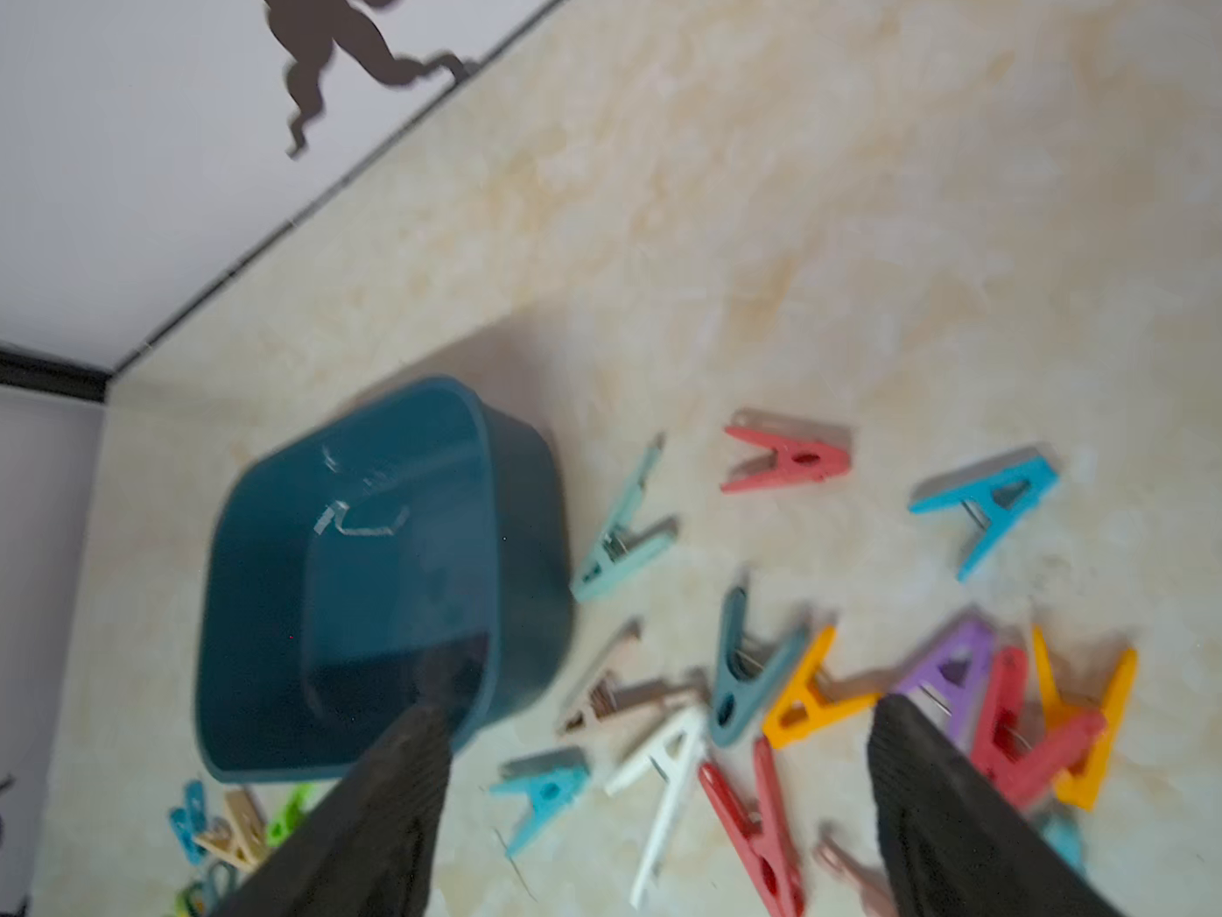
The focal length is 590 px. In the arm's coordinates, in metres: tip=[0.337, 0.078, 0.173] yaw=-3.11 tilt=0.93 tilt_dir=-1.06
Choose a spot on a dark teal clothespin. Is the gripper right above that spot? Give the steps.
Dark teal clothespin: at (745, 687)
Where the gripper would land: (887, 673)
Error right in the image: about -0.056 m
Error up in the image: about -0.007 m
Image right, in the arm's axes = (cos(yaw), sin(yaw)) = (cos(-3.11), sin(-3.11)) = (-1.000, -0.032)
Image up, in the arm's axes = (-sin(yaw), cos(yaw)) = (0.032, -1.000)
Move = error right * image right + error up * image up = -0.056 * (-1.000, -0.032) + (-0.007) * (0.032, -1.000) = (0.056, 0.009) m
New position = tip + move = (0.337, 0.078) + (0.056, 0.009) = (0.393, 0.087) m
Distance to move = sqrt(0.056^2 + 0.009^2) = 0.057 m
Lined up (within 0.02 m)? 0.057 >= 0.02, so no
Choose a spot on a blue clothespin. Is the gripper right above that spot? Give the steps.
Blue clothespin: at (1002, 487)
Where the gripper would land: (887, 673)
Error right in the image: about 0.050 m
Error up in the image: about 0.063 m
Image right, in the arm's axes = (cos(yaw), sin(yaw)) = (cos(-3.11), sin(-3.11)) = (-1.000, -0.032)
Image up, in the arm's axes = (-sin(yaw), cos(yaw)) = (0.032, -1.000)
Move = error right * image right + error up * image up = 0.050 * (-1.000, -0.032) + 0.063 * (0.032, -1.000) = (-0.048, -0.065) m
New position = tip + move = (0.337, 0.078) + (-0.048, -0.065) = (0.289, 0.013) m
Distance to move = sqrt((-0.048)^2 + (-0.065)^2) = 0.081 m
Lined up (within 0.02 m)? 0.081 >= 0.02, so no
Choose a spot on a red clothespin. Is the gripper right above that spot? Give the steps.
Red clothespin: at (762, 844)
Where the gripper would land: (887, 673)
Error right in the image: about -0.052 m
Error up in the image: about -0.060 m
Image right, in the arm's axes = (cos(yaw), sin(yaw)) = (cos(-3.11), sin(-3.11)) = (-1.000, -0.032)
Image up, in the arm's axes = (-sin(yaw), cos(yaw)) = (0.032, -1.000)
Move = error right * image right + error up * image up = -0.052 * (-1.000, -0.032) + (-0.060) * (0.032, -1.000) = (0.050, 0.062) m
New position = tip + move = (0.337, 0.078) + (0.050, 0.062) = (0.387, 0.140) m
Distance to move = sqrt(0.050^2 + 0.062^2) = 0.080 m
Lined up (within 0.02 m)? 0.080 >= 0.02, so no
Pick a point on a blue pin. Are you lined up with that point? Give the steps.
Blue pin: at (552, 786)
Where the gripper would land: (887, 673)
Error right in the image: about -0.158 m
Error up in the image: about -0.053 m
Image right, in the arm's axes = (cos(yaw), sin(yaw)) = (cos(-3.11), sin(-3.11)) = (-1.000, -0.032)
Image up, in the arm's axes = (-sin(yaw), cos(yaw)) = (0.032, -1.000)
Move = error right * image right + error up * image up = -0.158 * (-1.000, -0.032) + (-0.053) * (0.032, -1.000) = (0.156, 0.058) m
New position = tip + move = (0.337, 0.078) + (0.156, 0.058) = (0.493, 0.136) m
Distance to move = sqrt(0.156^2 + 0.058^2) = 0.166 m
Lined up (within 0.02 m)? 0.166 >= 0.02, so no
